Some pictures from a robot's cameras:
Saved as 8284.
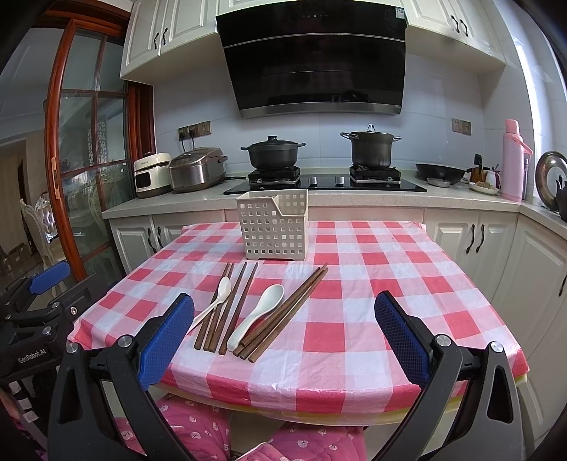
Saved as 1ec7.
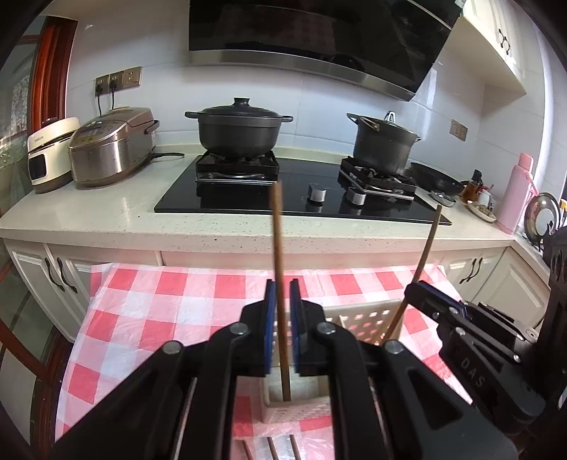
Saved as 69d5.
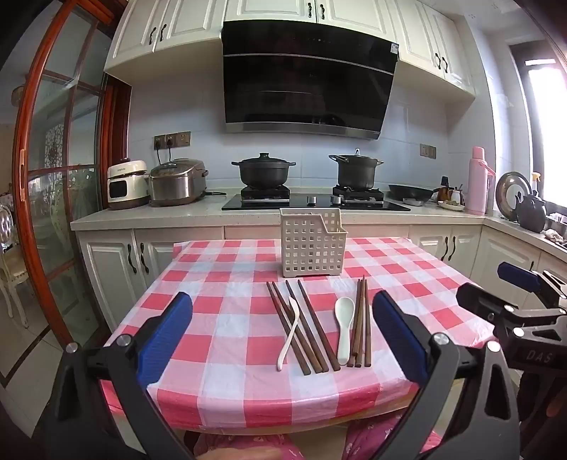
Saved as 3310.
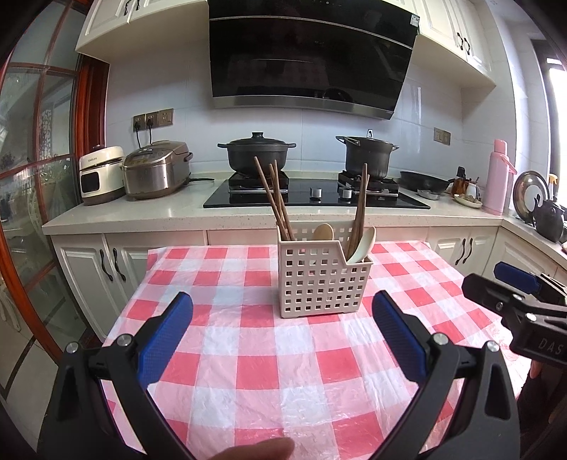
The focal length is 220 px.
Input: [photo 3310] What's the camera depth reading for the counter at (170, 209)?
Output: 24.3 in.
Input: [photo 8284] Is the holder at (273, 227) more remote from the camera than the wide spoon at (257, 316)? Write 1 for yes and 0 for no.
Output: 1
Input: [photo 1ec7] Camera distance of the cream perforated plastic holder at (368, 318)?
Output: 7.9 in.
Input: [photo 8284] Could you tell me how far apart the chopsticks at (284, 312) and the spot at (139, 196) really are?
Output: 46.9 in.
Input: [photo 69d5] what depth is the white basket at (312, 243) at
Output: 18.9 in.
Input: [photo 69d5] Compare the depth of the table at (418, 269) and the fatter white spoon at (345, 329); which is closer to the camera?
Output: The fatter white spoon.
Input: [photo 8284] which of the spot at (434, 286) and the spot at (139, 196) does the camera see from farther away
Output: The spot at (139, 196).
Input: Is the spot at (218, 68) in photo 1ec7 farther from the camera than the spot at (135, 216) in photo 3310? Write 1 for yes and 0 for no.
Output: 1
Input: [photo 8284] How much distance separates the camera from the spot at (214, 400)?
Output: 9.1 in.
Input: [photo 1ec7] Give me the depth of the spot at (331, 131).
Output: 33.9 in.
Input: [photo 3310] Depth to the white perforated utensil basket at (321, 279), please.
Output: 13.0 in.
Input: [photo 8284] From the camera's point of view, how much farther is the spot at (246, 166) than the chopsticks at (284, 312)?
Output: 38.7 in.
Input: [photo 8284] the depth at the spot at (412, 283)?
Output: 14.3 in.
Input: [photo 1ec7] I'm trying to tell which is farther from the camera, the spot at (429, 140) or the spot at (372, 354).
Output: The spot at (429, 140).
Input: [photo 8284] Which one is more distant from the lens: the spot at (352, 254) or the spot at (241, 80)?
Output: The spot at (241, 80).
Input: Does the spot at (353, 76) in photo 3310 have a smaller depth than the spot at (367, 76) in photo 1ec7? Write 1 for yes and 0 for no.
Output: 0
